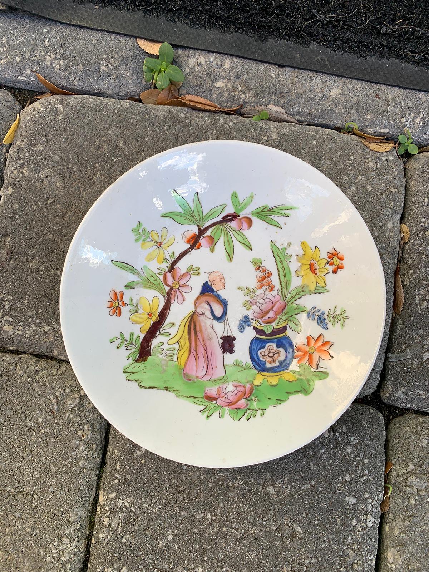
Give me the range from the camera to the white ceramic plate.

27.1 cm

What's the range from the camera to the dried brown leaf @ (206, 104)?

30.5 cm

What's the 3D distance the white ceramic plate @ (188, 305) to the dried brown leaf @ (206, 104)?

13.5 cm

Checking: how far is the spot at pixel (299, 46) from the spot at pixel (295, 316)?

18.3 cm

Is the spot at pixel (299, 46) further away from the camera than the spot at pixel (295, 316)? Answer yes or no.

Yes

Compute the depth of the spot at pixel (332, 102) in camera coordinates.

31.0 cm

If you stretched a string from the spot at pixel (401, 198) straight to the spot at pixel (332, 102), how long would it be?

7.9 cm

